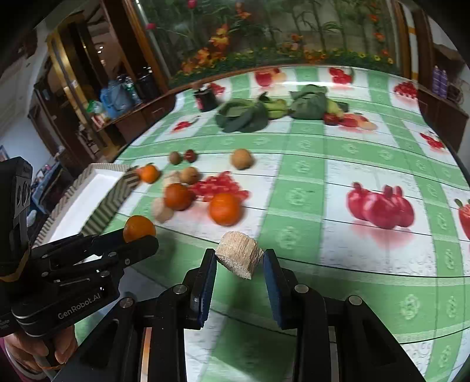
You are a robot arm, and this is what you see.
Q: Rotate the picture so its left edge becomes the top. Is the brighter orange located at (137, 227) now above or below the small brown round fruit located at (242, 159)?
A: Above
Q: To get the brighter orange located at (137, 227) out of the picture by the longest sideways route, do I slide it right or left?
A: Right
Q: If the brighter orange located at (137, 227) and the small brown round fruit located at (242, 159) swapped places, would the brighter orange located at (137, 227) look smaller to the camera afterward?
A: Yes
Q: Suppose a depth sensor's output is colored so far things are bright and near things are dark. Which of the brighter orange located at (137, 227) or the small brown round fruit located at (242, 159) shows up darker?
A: The brighter orange
